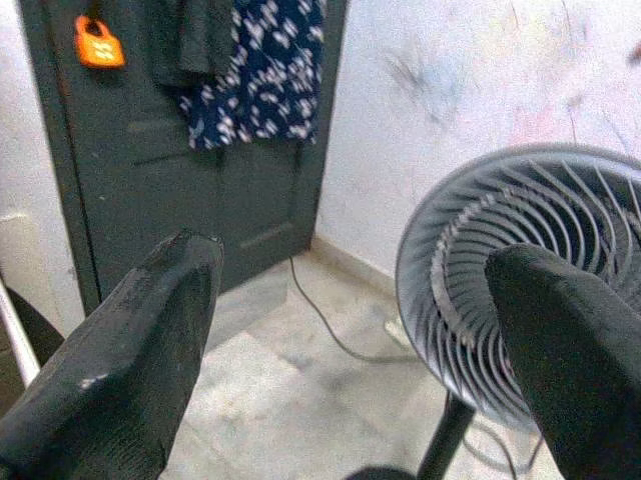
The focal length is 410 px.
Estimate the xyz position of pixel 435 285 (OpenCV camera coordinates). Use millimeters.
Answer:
(119, 52, 431)

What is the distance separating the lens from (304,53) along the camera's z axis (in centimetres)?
106.0

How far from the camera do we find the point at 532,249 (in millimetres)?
91

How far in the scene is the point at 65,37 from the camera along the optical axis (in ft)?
2.339

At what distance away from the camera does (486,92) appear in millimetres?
1047

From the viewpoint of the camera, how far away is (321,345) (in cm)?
118.2

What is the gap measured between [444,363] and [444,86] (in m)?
0.897

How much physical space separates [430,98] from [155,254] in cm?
118.2

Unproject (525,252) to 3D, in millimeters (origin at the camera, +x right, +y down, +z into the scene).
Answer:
(45, 4, 91)

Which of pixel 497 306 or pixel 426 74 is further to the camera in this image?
pixel 426 74

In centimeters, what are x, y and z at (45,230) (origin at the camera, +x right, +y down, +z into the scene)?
(-55.2, -1.3, 80.7)

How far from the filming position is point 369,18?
1189 millimetres

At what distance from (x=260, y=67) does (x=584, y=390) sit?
106.4 cm

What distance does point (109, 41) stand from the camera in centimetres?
73.9

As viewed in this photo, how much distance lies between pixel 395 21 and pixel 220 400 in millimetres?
1116

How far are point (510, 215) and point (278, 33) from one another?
0.844 metres

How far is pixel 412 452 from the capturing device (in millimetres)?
944

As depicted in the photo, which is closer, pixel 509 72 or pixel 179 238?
pixel 179 238

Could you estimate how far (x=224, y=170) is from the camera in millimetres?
1106

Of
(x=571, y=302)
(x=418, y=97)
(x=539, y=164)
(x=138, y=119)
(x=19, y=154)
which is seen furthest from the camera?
(x=418, y=97)

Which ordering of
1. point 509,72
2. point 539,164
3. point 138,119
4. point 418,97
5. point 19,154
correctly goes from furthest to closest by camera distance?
point 418,97, point 509,72, point 138,119, point 19,154, point 539,164
